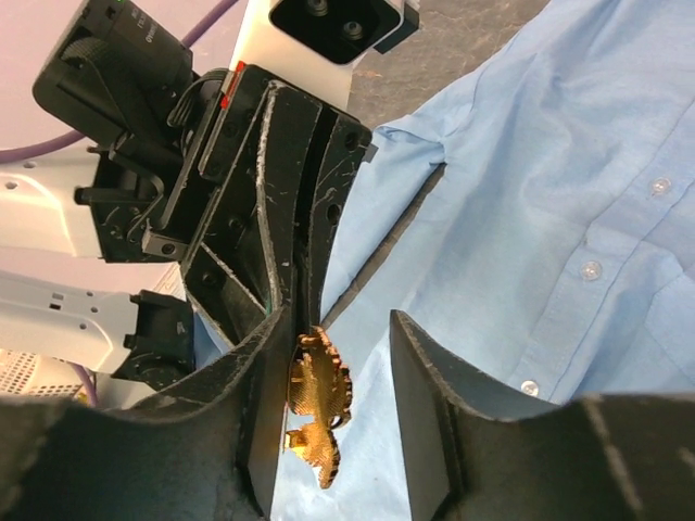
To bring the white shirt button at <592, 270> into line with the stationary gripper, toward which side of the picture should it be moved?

left

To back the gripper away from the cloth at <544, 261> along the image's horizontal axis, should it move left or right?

left

